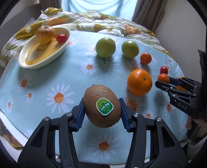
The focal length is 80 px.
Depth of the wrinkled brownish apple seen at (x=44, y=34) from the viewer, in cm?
About 16.8 centimeters from the camera.
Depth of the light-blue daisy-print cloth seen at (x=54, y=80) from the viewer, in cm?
About 16.1 centimeters from the camera.
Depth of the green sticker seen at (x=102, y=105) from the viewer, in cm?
About 9.0 centimeters from the camera.
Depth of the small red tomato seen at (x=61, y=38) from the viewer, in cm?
About 20.3 centimeters from the camera.
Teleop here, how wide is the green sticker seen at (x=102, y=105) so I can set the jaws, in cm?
Probably around 2.1 centimeters.
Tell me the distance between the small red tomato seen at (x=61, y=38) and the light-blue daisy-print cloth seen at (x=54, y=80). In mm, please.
Close to 138 millimeters.
